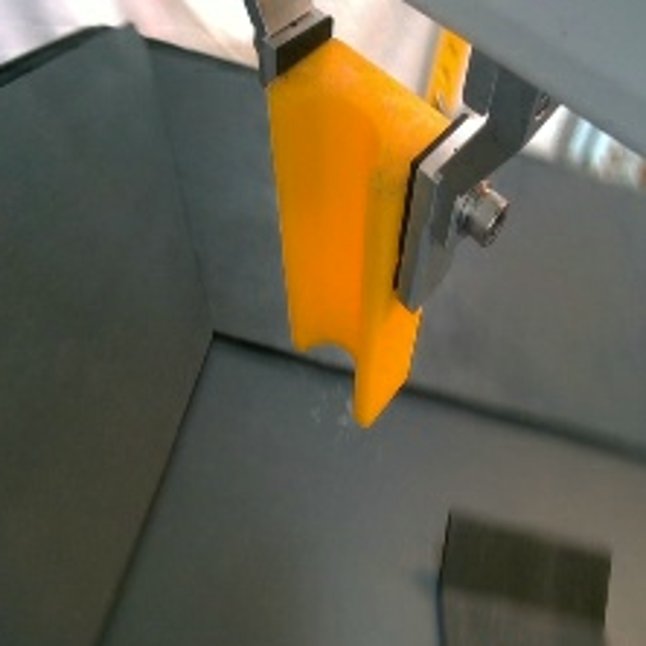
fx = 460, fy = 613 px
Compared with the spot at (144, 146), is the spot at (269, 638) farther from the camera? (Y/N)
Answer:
N
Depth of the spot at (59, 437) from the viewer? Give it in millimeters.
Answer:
About 266 mm from the camera.
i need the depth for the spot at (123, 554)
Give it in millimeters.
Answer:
Around 284 mm.
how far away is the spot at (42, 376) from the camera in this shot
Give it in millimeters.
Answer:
I'd estimate 266 mm.
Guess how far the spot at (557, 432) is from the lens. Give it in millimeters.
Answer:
443 mm.
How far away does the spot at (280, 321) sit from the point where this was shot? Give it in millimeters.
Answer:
428 mm.
